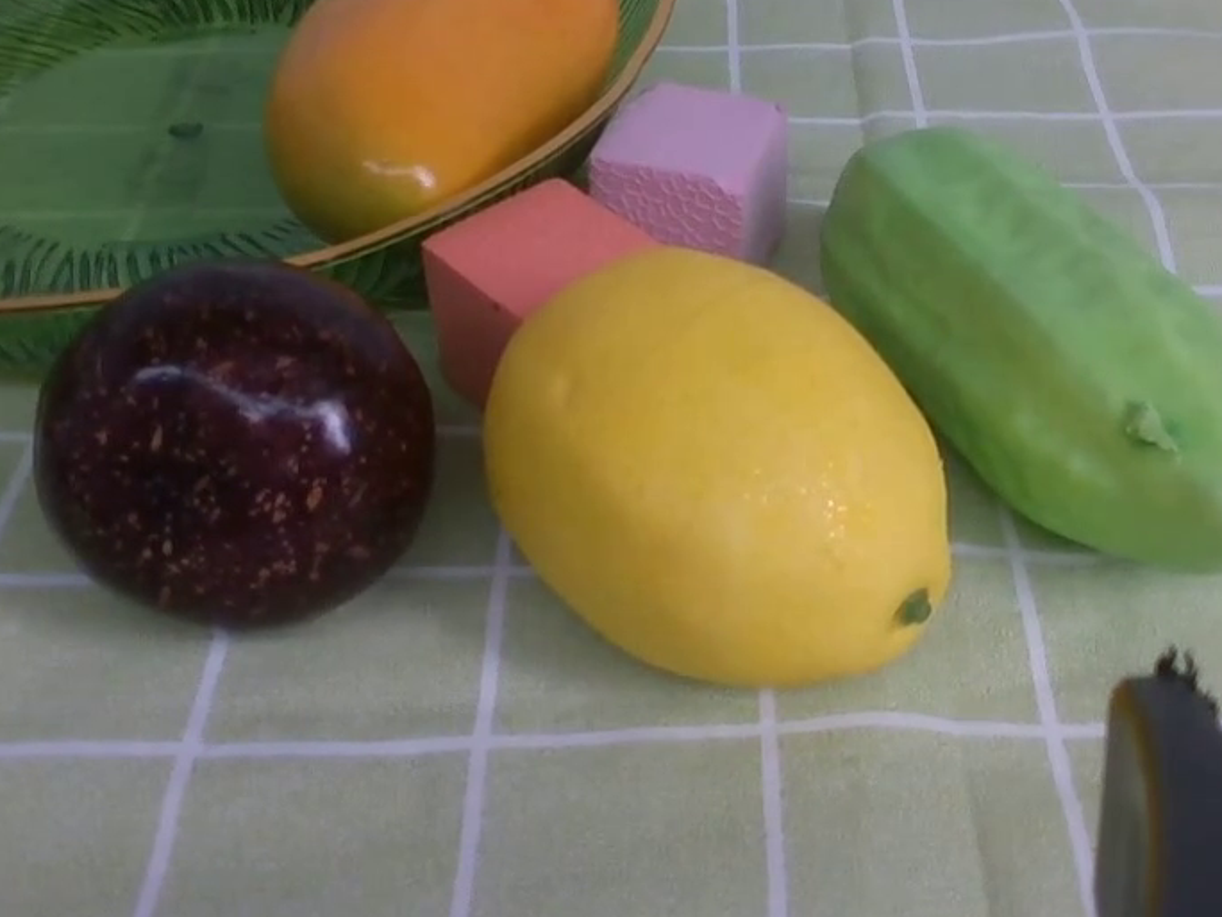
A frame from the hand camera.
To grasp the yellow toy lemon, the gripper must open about 8.6 cm.
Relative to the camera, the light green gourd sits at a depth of 29.1 cm.
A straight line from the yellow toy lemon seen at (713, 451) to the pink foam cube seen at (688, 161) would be 11.2 cm long.
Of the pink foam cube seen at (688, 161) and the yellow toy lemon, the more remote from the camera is the pink foam cube.
